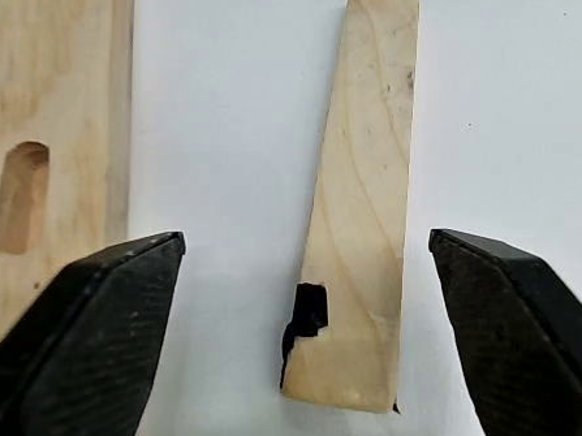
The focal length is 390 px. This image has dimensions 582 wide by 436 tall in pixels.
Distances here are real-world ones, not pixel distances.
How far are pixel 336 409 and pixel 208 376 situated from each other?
3.4cm

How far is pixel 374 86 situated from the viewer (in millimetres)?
132

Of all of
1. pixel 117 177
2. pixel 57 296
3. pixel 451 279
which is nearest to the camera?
pixel 57 296

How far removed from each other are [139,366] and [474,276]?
6.8 cm

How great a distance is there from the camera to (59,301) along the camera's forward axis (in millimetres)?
62

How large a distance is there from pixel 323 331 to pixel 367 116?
2.74 inches

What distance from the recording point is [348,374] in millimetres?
94

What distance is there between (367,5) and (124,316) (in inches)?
5.37

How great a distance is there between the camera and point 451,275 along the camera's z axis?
0.086m

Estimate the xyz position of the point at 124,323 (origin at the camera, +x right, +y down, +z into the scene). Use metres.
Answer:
(-0.029, 0.019, 0.070)

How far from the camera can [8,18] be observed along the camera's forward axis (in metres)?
0.134

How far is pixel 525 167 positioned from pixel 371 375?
88 millimetres

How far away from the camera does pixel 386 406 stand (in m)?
0.092

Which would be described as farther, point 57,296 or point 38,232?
point 38,232

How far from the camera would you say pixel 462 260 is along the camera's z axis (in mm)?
81

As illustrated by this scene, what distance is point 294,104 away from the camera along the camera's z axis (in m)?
0.138

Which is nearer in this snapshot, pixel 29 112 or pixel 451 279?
pixel 451 279

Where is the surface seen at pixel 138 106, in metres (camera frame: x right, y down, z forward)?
(-0.052, -0.038, 0.139)

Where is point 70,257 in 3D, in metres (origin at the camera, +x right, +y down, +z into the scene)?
(-0.057, 0.010, 0.104)

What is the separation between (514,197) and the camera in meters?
0.126

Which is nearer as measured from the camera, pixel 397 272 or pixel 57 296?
pixel 57 296

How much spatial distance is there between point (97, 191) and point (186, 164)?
0.094 ft

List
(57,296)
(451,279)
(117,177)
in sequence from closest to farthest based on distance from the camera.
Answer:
(57,296) → (451,279) → (117,177)
